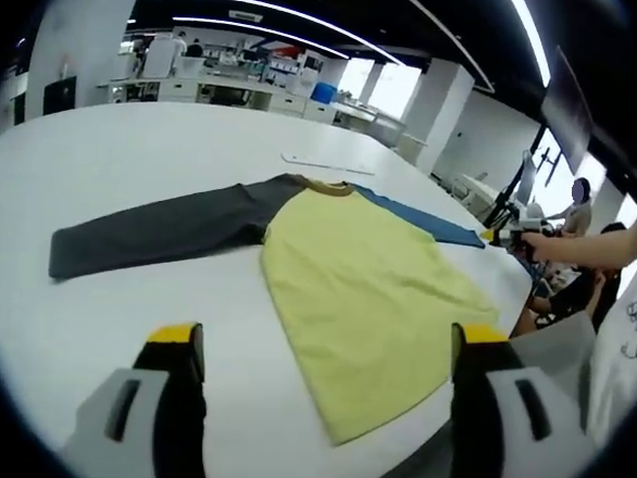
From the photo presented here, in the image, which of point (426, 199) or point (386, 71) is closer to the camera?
point (426, 199)

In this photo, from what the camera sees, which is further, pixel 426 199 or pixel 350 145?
pixel 350 145

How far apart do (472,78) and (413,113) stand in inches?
62.78

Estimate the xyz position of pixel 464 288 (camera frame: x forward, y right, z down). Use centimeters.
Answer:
(35.2, 26.6, 9.3)

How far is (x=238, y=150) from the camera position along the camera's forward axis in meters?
0.497

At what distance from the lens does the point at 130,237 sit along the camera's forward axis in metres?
0.209

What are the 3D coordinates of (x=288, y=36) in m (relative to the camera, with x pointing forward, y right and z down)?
(4.473, -0.887, -5.596)

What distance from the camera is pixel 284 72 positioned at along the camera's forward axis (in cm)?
504.9

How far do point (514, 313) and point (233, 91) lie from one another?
3585 mm

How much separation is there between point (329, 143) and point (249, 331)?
73.7 centimetres

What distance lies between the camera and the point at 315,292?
254 millimetres

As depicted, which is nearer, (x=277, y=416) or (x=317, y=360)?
(x=277, y=416)

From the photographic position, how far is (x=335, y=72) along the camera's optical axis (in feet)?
19.107

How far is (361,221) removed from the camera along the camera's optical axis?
0.409m

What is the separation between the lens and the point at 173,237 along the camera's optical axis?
238mm

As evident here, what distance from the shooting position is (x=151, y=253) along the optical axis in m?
0.209

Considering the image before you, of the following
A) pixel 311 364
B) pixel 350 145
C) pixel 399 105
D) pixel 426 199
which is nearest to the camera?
pixel 311 364

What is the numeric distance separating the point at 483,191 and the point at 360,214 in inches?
84.21

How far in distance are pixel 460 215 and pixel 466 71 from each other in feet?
14.400

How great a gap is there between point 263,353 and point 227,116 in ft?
2.666

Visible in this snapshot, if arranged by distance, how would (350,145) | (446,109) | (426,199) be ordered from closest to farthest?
(426,199) < (350,145) < (446,109)

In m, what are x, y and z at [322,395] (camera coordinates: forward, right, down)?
(0.163, 0.002, 0.135)

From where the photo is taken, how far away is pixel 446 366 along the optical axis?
0.217 meters
